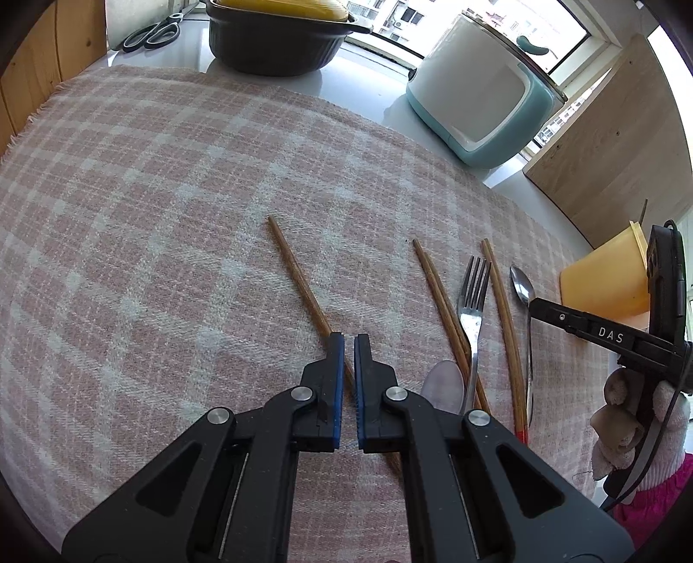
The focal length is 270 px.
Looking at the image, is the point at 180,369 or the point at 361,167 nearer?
the point at 180,369

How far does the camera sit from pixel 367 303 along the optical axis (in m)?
0.16

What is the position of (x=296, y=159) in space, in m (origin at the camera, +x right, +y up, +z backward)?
(-0.036, 0.081, -0.177)

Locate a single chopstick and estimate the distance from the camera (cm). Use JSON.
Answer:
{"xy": [299, 277], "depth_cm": 14.5}

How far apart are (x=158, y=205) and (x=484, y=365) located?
0.814 ft

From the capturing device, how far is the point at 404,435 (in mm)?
64

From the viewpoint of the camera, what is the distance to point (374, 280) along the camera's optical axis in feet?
0.54

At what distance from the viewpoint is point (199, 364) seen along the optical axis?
0.11m

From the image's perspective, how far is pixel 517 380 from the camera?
178 mm

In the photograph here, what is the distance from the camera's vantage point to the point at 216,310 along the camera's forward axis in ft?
0.40

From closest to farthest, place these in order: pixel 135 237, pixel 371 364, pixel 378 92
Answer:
pixel 371 364 < pixel 135 237 < pixel 378 92

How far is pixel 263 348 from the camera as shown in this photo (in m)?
0.12

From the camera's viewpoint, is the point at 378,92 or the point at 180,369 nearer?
the point at 180,369

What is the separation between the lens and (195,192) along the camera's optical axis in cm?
13.9

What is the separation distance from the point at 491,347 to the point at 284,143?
0.22 m

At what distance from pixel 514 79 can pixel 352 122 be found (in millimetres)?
168

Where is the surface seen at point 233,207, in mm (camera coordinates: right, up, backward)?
(-68, 39, -146)

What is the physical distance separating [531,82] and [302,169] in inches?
8.66
